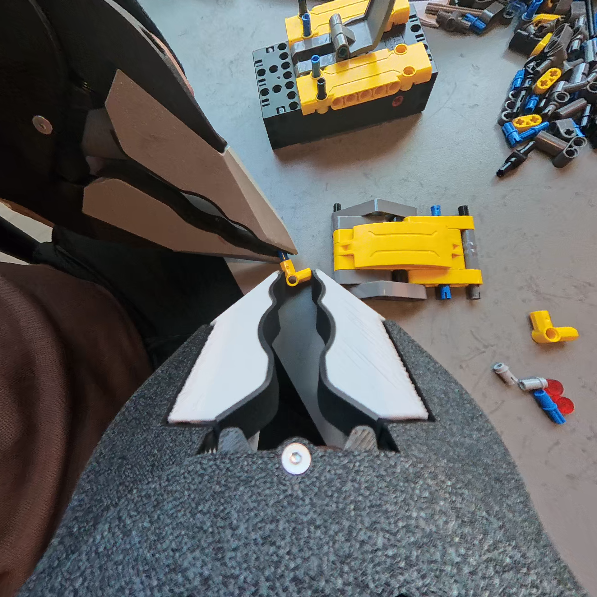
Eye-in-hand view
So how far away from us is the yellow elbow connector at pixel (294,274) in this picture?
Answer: 14.8 cm from the camera.
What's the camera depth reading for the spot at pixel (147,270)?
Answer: Approximately 29.3 cm.
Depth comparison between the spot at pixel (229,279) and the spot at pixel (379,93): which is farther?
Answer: the spot at pixel (229,279)
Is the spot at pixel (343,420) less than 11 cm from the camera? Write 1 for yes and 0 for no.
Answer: 1
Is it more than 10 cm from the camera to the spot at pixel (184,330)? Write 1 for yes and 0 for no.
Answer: 1
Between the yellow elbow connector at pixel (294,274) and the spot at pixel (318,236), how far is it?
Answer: Just about 3.2 cm.
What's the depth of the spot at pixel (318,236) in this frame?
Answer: Around 16.0 cm.
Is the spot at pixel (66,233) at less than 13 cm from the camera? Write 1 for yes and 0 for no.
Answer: 0
